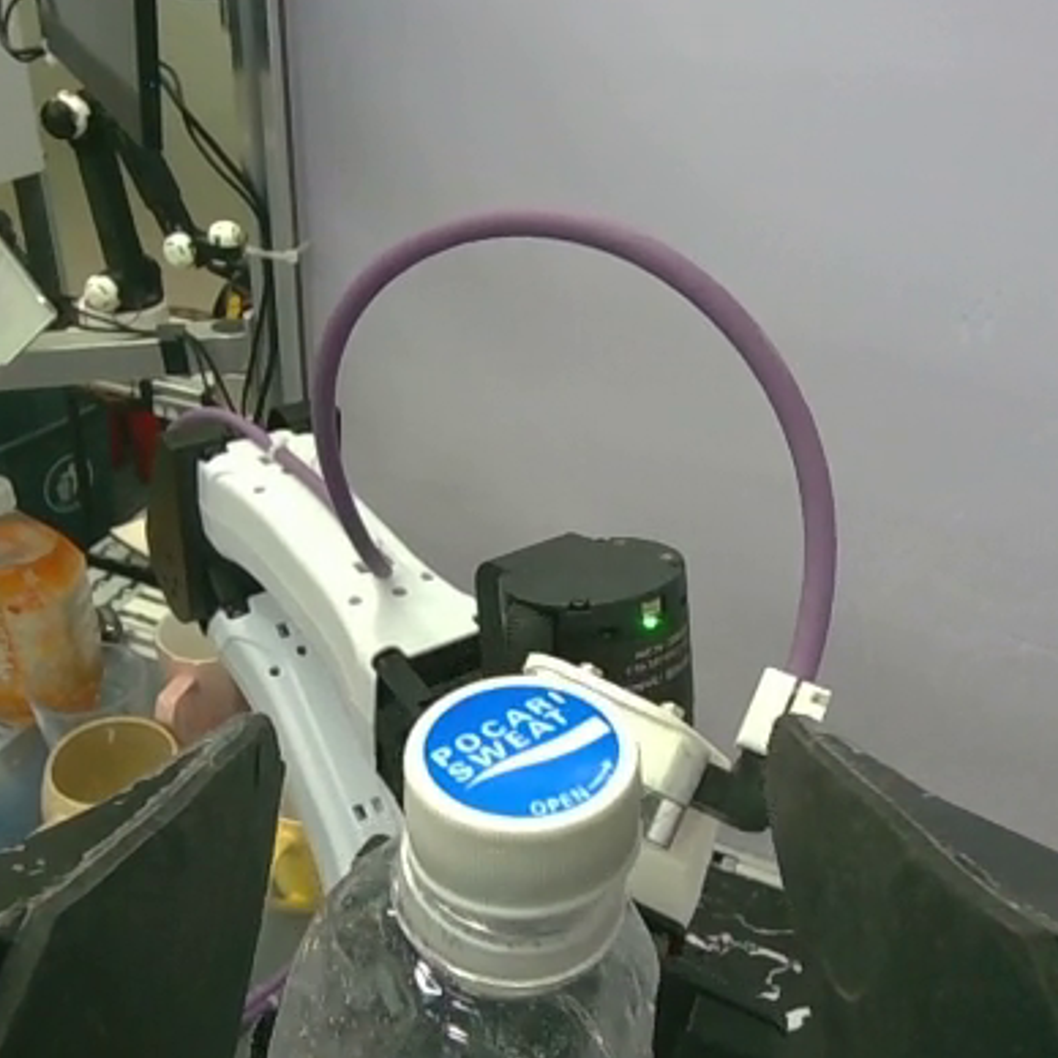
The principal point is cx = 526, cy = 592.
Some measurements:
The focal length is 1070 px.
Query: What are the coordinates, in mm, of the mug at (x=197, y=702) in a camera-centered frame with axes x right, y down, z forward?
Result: [-239, 80, 776]
